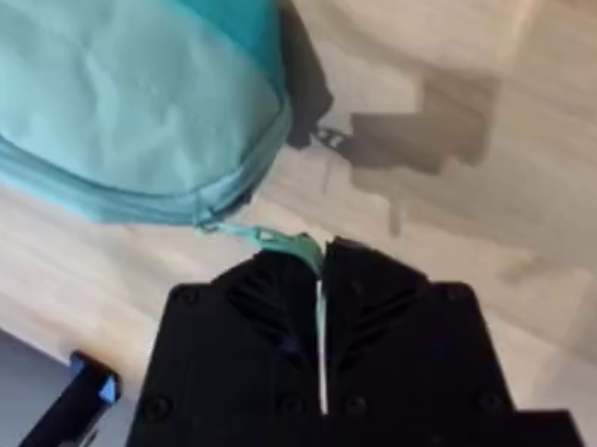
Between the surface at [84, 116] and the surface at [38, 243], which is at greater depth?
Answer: surface at [38, 243]
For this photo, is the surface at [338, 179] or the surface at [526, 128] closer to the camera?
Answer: surface at [526, 128]
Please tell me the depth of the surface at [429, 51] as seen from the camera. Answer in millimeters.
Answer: 189
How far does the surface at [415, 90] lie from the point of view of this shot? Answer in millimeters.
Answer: 200
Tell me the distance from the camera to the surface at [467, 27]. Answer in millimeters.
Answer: 178
